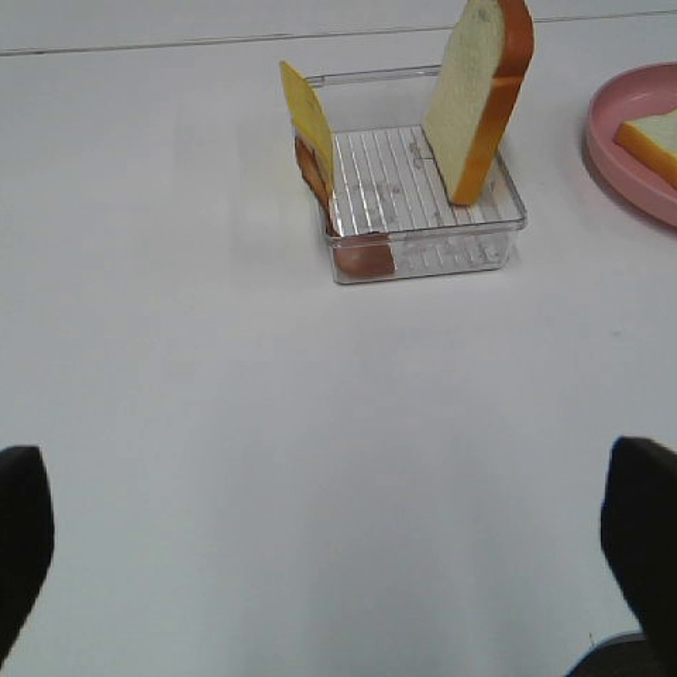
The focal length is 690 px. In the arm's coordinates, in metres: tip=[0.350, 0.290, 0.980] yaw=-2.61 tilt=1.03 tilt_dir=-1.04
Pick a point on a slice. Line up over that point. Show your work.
Slice: at (488, 52)
Where the gripper would land: below the image
Offset right in the image ~ 0.110 m
Offset up in the image ~ 0.371 m
Image right, in the arm's axes = (cos(yaw), sin(yaw)) = (cos(-2.61), sin(-2.61)) = (-0.862, -0.507)
Image up, in the arm's axes = (-sin(yaw), cos(yaw)) = (0.507, -0.862)
Move = offset right * image right + offset up * image up = 0.110 * (-0.862, -0.507) + 0.371 * (0.507, -0.862) = (0.093, -0.376) m
New position = tip + move = (0.350, 0.290) + (0.093, -0.376) = (0.443, -0.086) m
Length of the move = sqrt(0.093**2 + (-0.376)**2) = 0.387 m
Lined up to begin with (within 0.02 m)? 0.387 >= 0.02, so no
